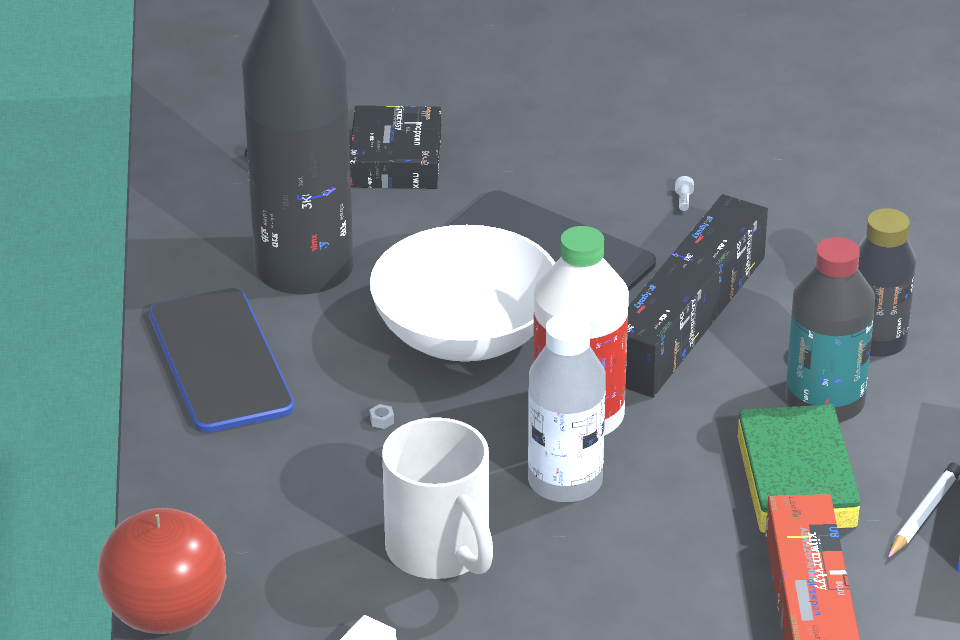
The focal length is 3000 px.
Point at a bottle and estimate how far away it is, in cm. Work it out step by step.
Pixel: (888, 278)
Endpoints: (868, 282), (913, 282)
Size in the image = 913 - 868 = 45 px
Physical size ≈ 3.4 cm
Depth = focal length · physical size / size in the image = 3000 · 3.4 / 45 = 226.7 cm
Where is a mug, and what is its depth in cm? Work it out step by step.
Pixel: (437, 499)
Endpoints: (433, 418), (440, 578)
Size in the image = √((440 - 433)² + (578 - 418)²) = 160 px
Physical size ≈ 10.8 cm
Depth = focal length · physical size / size in the image = 3000 · 10.8 / 160 = 202.5 cm
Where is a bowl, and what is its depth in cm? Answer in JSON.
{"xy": [460, 290], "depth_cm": 226.6}
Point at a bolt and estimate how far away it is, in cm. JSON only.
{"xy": [684, 191], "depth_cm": 235.8}
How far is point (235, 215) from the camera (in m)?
2.355
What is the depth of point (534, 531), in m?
2.063
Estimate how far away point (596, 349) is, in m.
2.089
